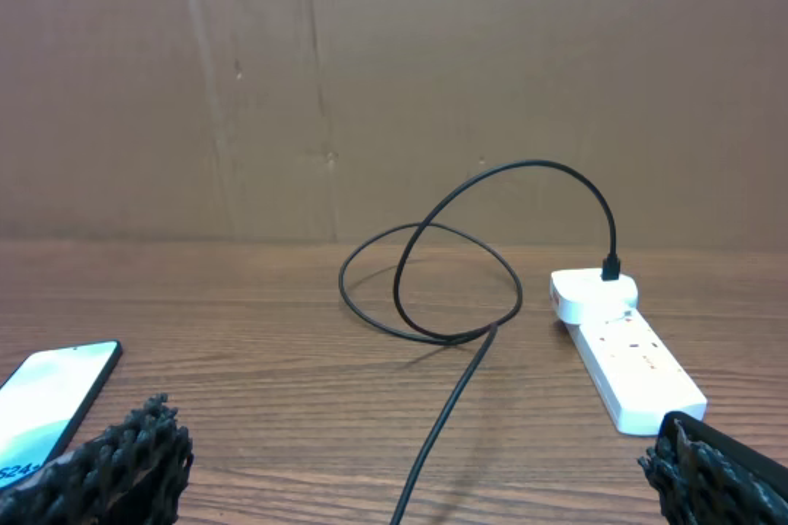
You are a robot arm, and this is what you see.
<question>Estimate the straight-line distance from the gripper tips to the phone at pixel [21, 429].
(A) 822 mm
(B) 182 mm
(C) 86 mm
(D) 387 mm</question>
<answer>D</answer>
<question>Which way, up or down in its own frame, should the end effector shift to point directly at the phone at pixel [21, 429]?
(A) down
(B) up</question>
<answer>A</answer>
